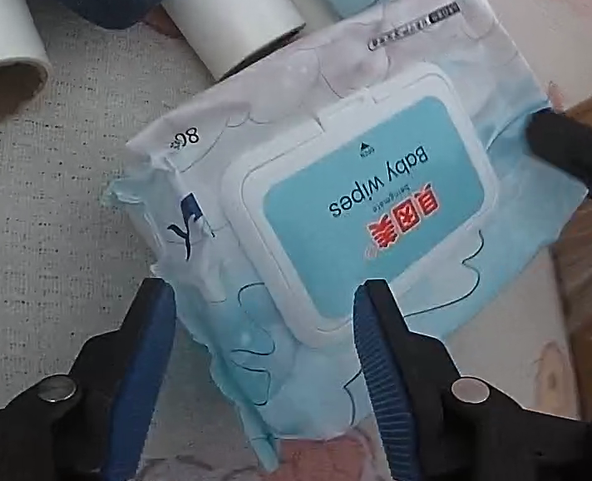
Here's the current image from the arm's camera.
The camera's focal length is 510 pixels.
What's the distance to the wipes pack near (349, 207) from the camera position? Use cm.
Answer:
14.0 cm
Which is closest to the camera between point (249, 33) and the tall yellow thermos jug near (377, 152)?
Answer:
tall yellow thermos jug not visible
